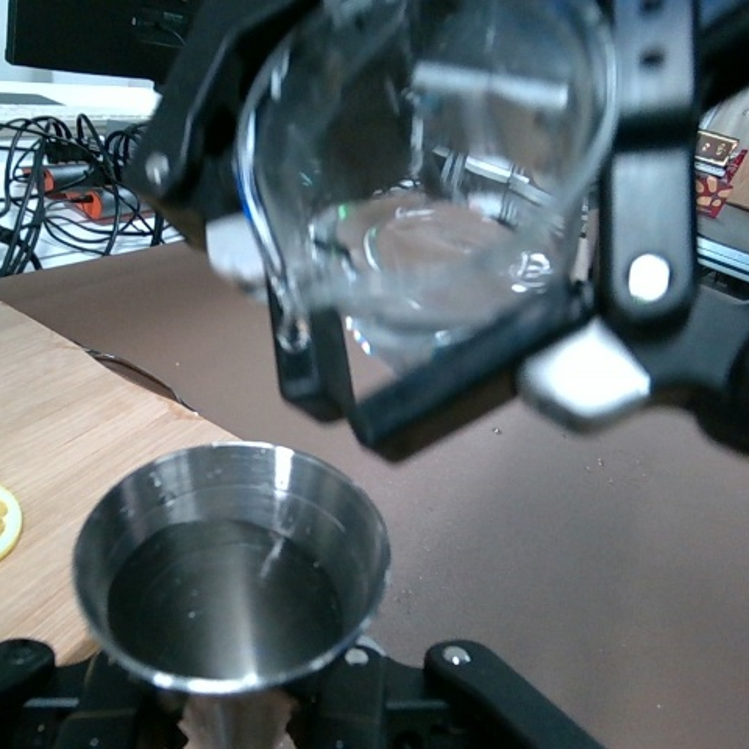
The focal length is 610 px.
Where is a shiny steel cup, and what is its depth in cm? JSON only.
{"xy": [230, 568], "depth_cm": 12.0}
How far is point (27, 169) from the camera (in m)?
0.672
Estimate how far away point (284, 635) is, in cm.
11.2
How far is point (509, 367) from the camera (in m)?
0.113
